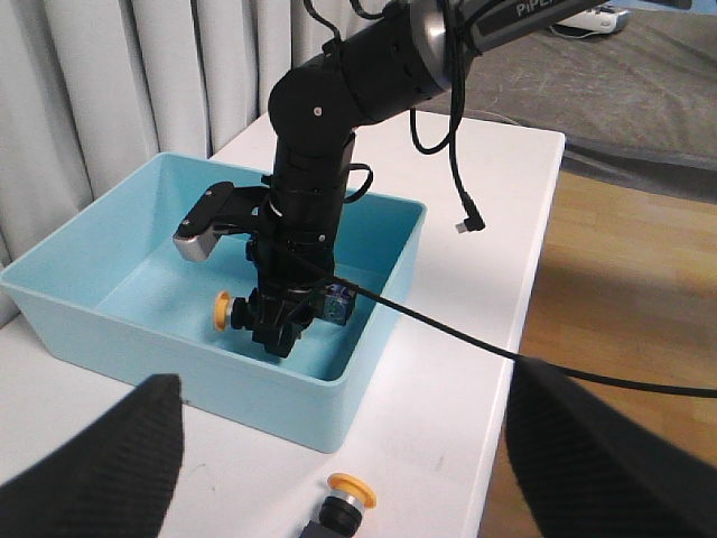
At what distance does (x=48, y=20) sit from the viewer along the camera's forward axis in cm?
46.5

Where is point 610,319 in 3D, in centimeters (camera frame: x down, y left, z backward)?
(19.4, -64.4, -141.9)

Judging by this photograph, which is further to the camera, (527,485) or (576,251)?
(576,251)

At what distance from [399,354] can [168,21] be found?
409 mm

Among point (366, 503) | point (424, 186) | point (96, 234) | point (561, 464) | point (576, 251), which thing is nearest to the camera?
point (561, 464)

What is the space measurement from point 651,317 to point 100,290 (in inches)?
53.34

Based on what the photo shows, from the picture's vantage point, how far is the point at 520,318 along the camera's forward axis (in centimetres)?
54.3

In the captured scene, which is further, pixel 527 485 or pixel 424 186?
pixel 424 186

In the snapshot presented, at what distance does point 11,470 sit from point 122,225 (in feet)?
0.74

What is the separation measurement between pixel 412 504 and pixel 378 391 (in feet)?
0.32

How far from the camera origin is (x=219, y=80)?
689mm

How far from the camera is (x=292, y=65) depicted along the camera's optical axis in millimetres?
863

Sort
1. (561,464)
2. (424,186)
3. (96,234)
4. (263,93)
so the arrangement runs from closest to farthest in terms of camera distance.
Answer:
(561,464)
(96,234)
(424,186)
(263,93)

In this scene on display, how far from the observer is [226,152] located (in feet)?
2.47

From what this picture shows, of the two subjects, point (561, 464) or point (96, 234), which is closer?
point (561, 464)

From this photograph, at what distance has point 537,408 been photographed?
96 mm

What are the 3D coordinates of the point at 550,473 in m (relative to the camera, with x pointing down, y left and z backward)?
(0.038, -0.032, -0.092)

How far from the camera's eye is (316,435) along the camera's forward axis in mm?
416

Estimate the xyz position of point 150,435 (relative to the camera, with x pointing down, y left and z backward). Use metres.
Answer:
(0.032, 0.034, -0.091)

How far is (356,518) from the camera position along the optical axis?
0.37m

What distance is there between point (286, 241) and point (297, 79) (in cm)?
12.6

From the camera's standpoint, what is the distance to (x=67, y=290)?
0.50 metres

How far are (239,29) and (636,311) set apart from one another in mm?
1239
